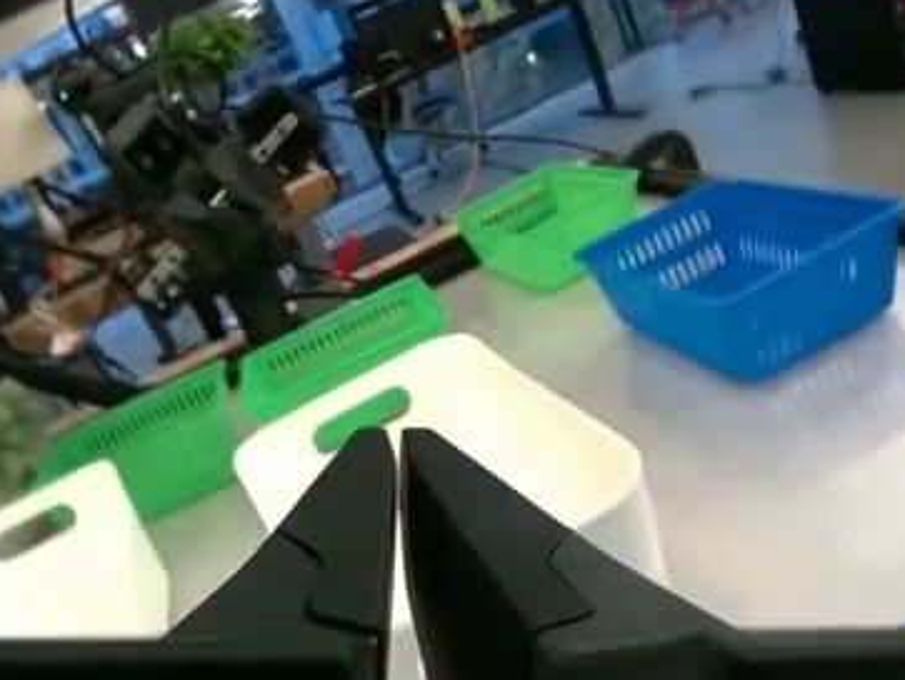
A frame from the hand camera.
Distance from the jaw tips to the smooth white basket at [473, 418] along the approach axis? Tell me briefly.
That'd be 29 centimeters.

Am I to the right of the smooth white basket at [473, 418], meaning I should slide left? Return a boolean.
false

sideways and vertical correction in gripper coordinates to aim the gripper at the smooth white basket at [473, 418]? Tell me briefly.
Move the gripper 6 centimeters right and 13 centimeters down.

